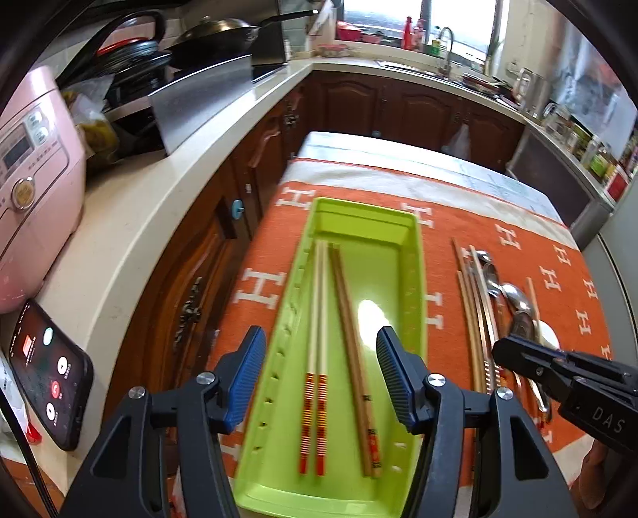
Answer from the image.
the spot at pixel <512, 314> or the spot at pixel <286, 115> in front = The spot at pixel <512, 314>
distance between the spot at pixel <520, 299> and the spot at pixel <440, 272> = 12.7 cm
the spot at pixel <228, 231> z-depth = 41.3 cm
